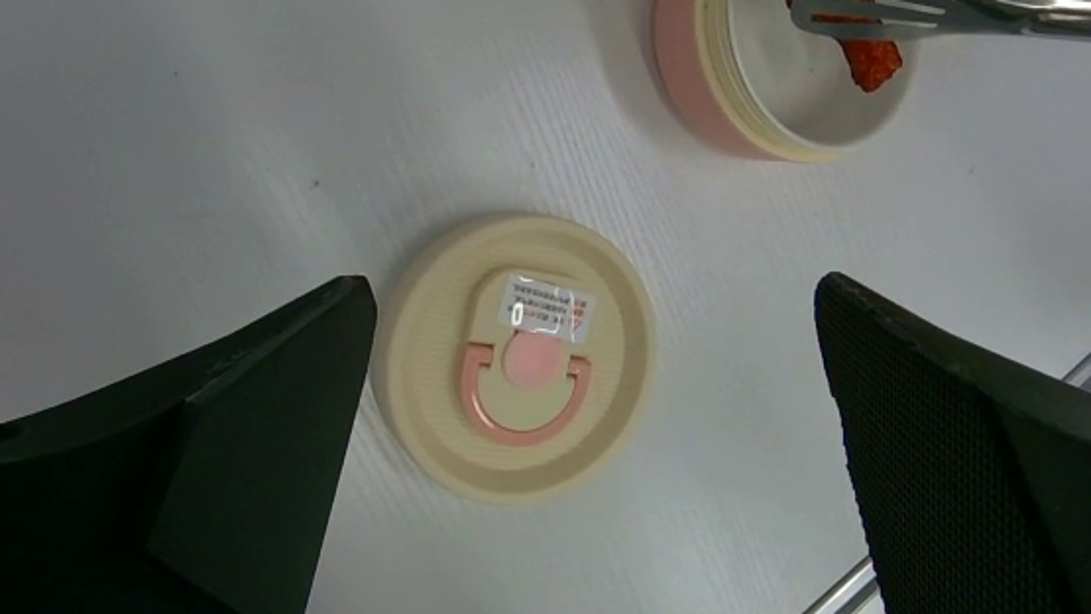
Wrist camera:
What's the round cream plastic lid at (514, 353)'s width?
0.113 m

What's the camera depth reading for the round cream plastic lid at (514, 353)?
0.299 m

